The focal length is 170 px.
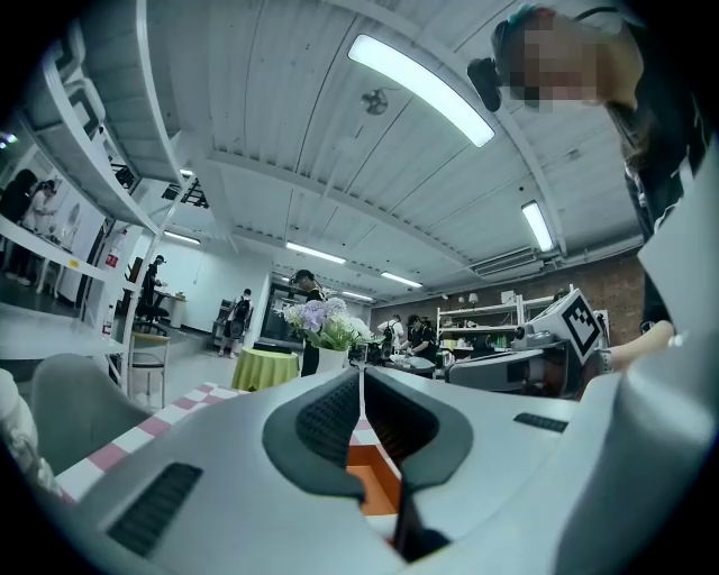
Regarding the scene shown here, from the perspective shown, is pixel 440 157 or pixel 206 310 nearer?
pixel 440 157

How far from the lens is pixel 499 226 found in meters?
2.22

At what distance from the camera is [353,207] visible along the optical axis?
2.22 metres

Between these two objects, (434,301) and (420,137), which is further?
(434,301)

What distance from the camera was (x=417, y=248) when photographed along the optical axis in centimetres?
333.6

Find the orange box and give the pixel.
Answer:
[372,477]

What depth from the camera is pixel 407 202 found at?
2.25 meters

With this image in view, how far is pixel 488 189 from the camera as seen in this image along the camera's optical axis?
1681mm

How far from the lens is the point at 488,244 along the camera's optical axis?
2.73 meters

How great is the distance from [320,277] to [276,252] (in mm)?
1427

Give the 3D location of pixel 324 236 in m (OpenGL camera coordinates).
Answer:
(-0.721, 1.049, -3.408)

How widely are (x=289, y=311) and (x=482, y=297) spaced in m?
4.41

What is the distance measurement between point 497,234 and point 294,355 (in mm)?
3597

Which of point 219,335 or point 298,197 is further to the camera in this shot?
point 219,335

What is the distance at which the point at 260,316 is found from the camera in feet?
13.47

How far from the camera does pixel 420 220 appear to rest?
8.379 ft

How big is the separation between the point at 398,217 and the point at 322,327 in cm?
258.4

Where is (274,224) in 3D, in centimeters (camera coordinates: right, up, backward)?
(-172.0, 128.5, -314.8)
